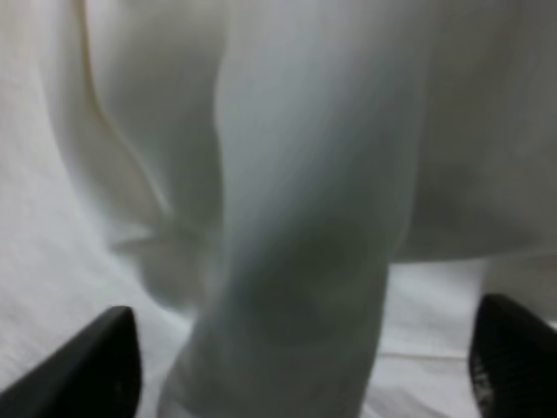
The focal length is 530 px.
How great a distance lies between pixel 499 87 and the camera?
0.101 metres

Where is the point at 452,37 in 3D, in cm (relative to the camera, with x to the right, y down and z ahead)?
(3.0, -3.2, 9.6)

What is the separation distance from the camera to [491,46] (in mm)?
97

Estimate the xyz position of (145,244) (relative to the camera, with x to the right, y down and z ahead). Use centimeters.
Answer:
(-3.5, 0.8, 13.4)

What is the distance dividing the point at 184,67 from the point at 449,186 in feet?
0.203

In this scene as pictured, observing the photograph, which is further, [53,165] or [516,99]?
[53,165]

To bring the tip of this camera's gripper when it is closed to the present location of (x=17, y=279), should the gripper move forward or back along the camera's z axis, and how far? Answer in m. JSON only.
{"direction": "forward", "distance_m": 0.028}

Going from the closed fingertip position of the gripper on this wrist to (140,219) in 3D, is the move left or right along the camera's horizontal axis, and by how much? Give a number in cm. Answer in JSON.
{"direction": "left", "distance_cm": 3.9}

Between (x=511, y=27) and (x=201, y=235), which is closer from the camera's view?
(x=511, y=27)

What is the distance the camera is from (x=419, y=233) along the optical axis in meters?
0.121

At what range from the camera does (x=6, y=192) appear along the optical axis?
0.446 feet

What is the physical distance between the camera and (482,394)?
11.8 centimetres

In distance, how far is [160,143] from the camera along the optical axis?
0.403 ft

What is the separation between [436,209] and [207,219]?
5.3 cm

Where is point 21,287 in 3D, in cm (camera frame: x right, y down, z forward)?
(-7.5, 2.2, 15.2)

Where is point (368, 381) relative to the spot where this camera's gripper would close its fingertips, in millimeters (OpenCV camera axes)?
(20, 16, 20)

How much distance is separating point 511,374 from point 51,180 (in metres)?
0.113

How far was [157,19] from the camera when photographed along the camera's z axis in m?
0.109

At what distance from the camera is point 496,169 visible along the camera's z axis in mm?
108

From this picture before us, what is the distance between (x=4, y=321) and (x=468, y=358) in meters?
0.132

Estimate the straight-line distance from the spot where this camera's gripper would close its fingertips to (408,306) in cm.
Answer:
3.0

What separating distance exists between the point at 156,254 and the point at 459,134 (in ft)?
0.256

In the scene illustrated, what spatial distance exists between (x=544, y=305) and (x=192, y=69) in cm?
9.7

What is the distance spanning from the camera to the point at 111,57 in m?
0.114

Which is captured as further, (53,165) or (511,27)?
(53,165)
